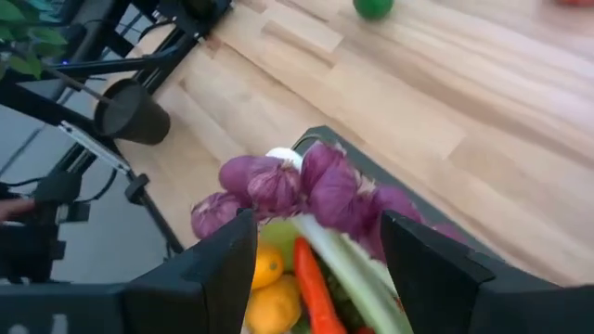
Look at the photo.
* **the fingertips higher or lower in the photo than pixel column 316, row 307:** higher
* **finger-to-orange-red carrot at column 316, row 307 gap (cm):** 20.1
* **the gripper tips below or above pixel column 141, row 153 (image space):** below
